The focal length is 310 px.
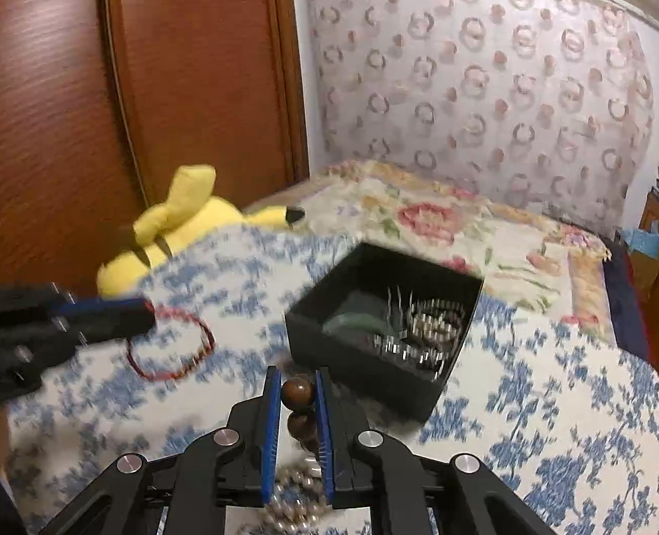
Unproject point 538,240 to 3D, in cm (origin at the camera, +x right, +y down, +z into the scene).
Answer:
(78.8, -12.0, 99.0)

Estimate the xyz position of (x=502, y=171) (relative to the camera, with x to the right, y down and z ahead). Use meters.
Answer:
(1.115, -0.634, 1.731)

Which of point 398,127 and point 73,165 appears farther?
point 398,127

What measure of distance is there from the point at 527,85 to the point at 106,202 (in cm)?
213.4

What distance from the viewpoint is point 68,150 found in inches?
22.39

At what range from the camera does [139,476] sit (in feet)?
0.17

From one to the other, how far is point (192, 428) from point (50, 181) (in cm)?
78.5

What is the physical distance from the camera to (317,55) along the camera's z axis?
1.90 m

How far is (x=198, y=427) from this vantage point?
20.9cm

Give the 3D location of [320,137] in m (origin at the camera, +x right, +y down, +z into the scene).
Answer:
(-0.049, -1.002, 2.282)

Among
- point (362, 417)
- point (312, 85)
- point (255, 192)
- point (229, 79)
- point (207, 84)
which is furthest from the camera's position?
point (312, 85)

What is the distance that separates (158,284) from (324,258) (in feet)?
0.72

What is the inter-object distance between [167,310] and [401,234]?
821 mm

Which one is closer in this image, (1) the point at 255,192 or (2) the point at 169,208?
(2) the point at 169,208

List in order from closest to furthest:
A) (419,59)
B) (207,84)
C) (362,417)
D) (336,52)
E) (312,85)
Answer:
(362,417), (207,84), (419,59), (336,52), (312,85)

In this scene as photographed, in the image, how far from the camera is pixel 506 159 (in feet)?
5.50

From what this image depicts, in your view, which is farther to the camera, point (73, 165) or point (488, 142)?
point (488, 142)

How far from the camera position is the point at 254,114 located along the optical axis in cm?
111.0

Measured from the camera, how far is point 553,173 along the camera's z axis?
1534 millimetres

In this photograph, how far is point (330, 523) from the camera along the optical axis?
151mm

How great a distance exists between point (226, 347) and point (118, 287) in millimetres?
415

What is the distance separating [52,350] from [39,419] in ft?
0.78

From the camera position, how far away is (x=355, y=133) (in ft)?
6.99
